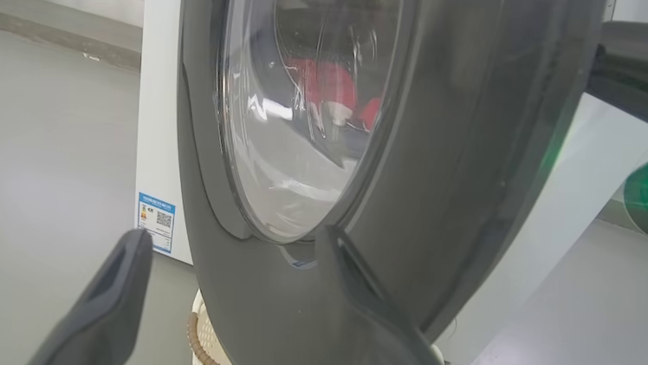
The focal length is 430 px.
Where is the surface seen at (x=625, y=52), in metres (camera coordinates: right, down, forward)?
(0.090, -0.040, 0.145)

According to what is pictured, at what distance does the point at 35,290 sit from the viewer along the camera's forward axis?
0.613 metres

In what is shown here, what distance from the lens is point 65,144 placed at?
0.945 metres

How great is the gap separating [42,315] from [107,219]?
0.238 meters

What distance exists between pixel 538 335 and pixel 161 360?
69.4cm

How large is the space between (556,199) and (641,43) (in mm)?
452

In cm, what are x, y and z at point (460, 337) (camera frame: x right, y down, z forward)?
(20.1, 23.6, 70.2)

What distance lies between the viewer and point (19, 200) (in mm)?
752

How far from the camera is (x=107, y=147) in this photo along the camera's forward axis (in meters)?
0.980

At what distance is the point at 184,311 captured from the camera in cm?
66.0

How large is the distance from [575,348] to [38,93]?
1430 millimetres

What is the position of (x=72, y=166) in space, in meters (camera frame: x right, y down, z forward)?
(-0.573, -0.033, 0.881)

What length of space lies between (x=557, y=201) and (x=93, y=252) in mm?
704

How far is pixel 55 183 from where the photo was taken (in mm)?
823

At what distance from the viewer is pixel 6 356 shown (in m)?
0.515

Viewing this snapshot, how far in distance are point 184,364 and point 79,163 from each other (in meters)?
0.569

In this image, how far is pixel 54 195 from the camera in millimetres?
792

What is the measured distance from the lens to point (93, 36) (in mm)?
1345
